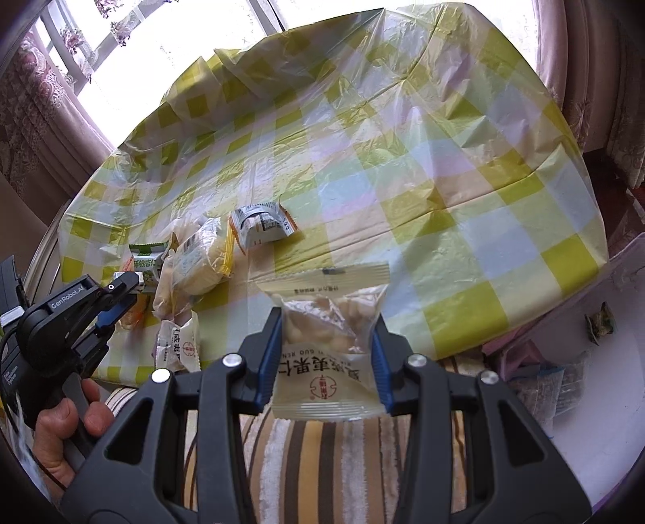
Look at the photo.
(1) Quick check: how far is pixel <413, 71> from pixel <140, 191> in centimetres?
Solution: ~65.1 centimetres
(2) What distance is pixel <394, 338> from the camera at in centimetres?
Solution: ~9.3 centimetres
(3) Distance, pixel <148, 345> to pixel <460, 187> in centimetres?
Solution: ~39.8 centimetres
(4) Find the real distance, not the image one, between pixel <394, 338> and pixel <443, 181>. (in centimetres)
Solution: ~18.0 centimetres
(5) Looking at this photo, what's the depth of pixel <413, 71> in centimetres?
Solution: ~29.0 centimetres
